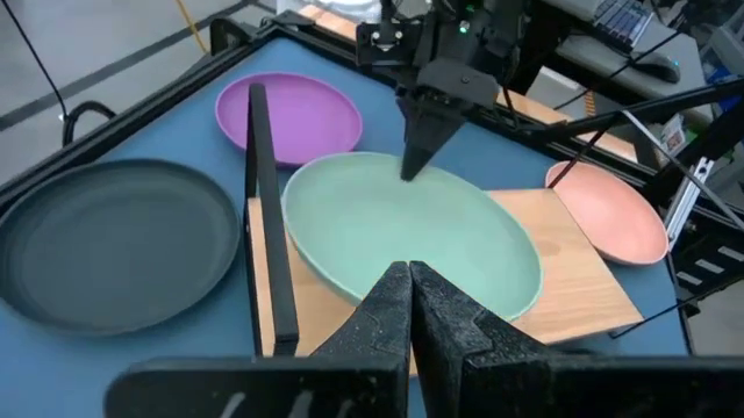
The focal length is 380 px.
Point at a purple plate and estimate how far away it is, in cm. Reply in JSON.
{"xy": [314, 114], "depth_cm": 55.4}
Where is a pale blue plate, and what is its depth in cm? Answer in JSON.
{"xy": [367, 220], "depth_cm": 31.6}
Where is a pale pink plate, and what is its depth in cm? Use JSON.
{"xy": [619, 221], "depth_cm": 59.8}
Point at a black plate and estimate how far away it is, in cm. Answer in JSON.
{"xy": [120, 236], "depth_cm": 36.3}
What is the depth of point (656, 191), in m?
0.68
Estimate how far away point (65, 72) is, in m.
1.62
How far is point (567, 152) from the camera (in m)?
0.68
